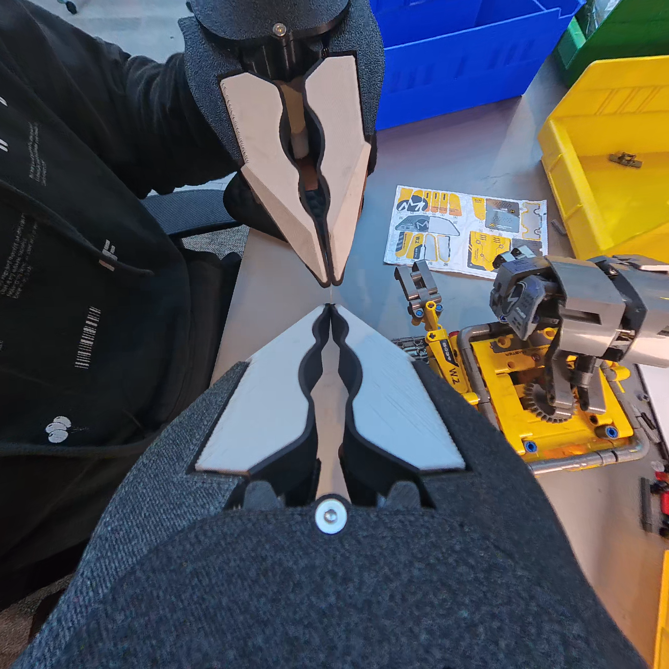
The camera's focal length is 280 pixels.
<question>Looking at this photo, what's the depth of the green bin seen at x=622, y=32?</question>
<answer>0.370 m</answer>
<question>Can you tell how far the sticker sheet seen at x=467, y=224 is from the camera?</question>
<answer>0.358 m</answer>
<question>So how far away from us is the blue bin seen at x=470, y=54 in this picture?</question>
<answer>0.356 m</answer>
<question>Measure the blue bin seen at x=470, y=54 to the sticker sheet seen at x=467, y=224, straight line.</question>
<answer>0.215 m</answer>
